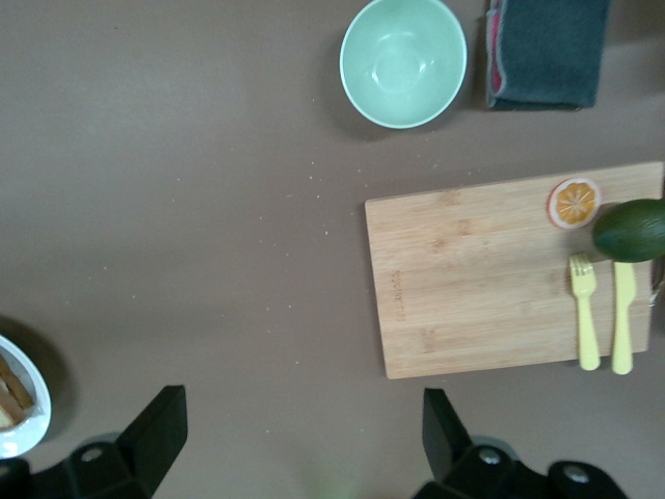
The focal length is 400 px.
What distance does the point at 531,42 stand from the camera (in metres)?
0.395

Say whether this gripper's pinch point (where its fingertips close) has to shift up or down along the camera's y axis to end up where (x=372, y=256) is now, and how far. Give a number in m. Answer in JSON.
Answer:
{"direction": "up", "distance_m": 0.054}

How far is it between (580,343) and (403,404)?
23.8cm

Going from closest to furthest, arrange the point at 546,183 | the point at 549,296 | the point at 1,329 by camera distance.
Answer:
the point at 546,183 < the point at 549,296 < the point at 1,329

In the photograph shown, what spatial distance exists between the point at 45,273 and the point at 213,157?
0.279 metres

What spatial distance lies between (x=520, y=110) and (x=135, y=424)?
45.7 cm

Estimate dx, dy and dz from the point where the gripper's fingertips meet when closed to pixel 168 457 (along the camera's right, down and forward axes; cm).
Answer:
(-4.5, 1.0, -2.9)

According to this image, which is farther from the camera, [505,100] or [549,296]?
[549,296]

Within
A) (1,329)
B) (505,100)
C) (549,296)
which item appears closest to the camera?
(505,100)

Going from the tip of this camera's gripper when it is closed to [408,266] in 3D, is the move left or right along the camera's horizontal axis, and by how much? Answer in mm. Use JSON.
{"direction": "right", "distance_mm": 99}

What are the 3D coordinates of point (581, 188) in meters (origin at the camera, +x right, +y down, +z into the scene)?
(0.271, -0.069, 0.439)

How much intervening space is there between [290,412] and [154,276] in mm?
262

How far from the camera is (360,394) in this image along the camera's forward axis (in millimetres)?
549

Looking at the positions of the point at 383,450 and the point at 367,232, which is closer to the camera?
the point at 367,232

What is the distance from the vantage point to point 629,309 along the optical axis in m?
0.482

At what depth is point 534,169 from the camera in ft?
1.483

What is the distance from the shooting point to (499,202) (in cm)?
45.2

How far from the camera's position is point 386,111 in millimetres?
418

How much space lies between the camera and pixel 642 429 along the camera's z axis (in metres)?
0.545

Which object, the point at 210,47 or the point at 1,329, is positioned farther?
the point at 1,329

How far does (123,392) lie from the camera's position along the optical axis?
56.8 centimetres

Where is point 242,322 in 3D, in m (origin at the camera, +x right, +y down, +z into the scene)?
(-0.121, 0.094, 0.526)

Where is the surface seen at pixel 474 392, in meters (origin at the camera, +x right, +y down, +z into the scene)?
(0.188, 0.190, 0.539)

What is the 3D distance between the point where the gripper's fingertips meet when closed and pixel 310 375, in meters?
0.397

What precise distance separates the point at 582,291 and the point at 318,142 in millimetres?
354

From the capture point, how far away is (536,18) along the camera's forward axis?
0.391 meters

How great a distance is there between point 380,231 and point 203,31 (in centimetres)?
29.0
